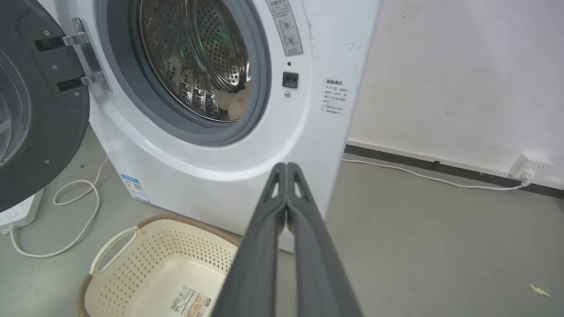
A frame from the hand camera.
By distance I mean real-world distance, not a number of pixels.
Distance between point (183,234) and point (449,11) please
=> 94.7 centimetres
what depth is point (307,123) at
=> 32.8 centimetres
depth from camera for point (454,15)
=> 59.3 centimetres
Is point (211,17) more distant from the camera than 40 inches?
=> no
